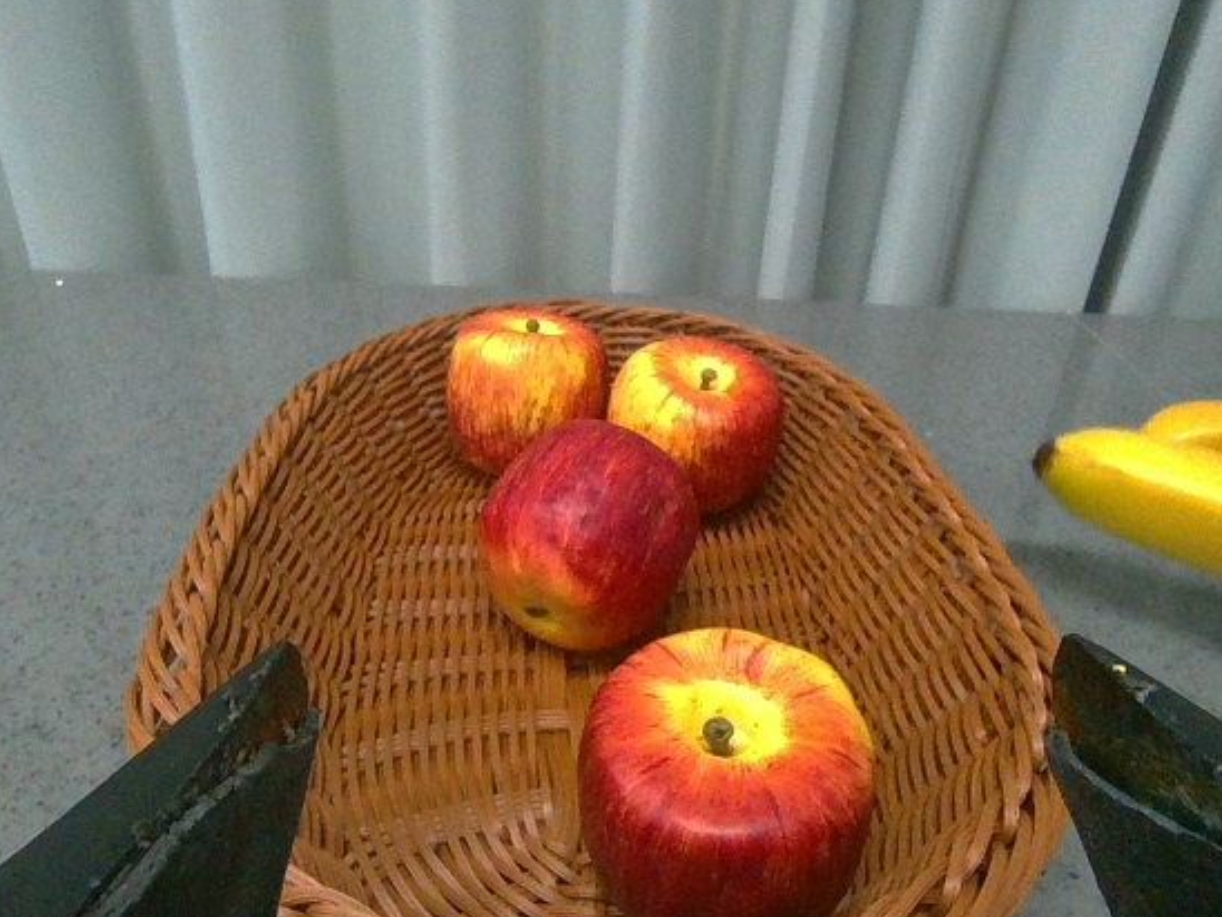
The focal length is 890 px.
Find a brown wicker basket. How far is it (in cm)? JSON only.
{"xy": [438, 869], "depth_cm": 22.8}
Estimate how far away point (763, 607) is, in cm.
32.9
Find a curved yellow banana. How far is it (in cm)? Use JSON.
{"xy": [1205, 507], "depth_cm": 29.0}
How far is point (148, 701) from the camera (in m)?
0.204
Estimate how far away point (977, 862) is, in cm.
17.1
